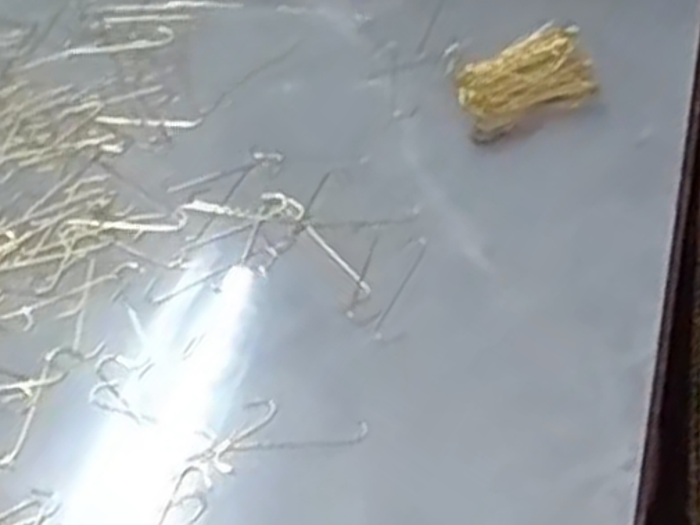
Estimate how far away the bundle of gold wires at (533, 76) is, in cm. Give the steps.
Opposite edges: (462, 110), (587, 53)
Real span ≈ 7.1 cm
Span in pixels = √((587 − 462)² + (110 − 53)²) = 137 px
Focal length ≈ 1090 px
Distance from the camera = focal length × real span / span in pixels = 1090 × 7.1 / 137 = 56.5 cm
